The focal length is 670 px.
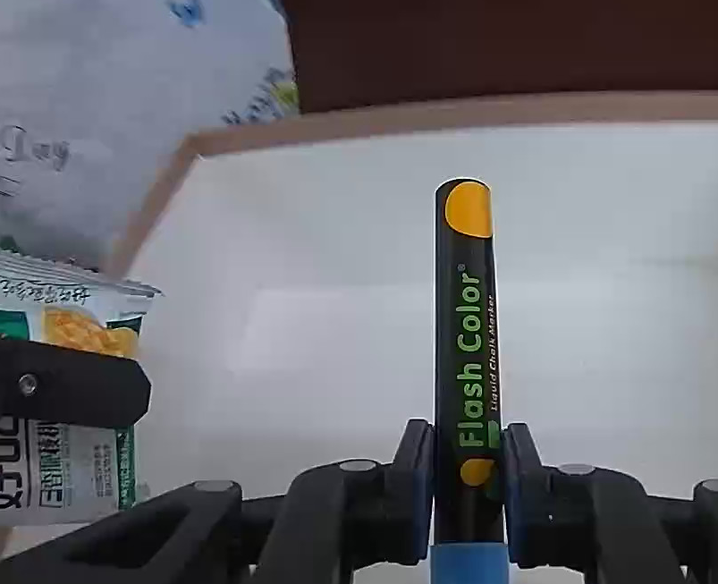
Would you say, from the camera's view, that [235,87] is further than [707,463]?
Yes

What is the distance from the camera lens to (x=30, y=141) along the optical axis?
365 millimetres

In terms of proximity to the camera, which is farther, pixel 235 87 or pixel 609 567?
pixel 235 87

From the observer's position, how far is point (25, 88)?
0.338 meters

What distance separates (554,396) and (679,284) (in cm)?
9.8

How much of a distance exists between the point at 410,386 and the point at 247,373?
94mm

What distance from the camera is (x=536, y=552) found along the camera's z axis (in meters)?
0.087

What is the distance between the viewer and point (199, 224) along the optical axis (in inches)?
13.43

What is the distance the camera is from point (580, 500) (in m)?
0.090

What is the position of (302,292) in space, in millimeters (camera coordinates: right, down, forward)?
(-33, 0, 394)

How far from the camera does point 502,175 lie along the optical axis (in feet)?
1.026

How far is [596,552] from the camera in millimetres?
71

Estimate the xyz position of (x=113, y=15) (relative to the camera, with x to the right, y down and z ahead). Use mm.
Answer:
(-128, -135, 299)

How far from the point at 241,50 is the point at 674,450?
0.272 m

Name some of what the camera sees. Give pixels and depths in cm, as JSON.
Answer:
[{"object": "black Flash Color chalk marker", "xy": [467, 341], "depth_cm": 13.5}]

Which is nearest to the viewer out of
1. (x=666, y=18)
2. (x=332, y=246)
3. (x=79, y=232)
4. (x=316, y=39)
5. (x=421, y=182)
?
(x=666, y=18)

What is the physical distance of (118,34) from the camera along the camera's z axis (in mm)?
305

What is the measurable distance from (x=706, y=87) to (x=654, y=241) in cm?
8.8
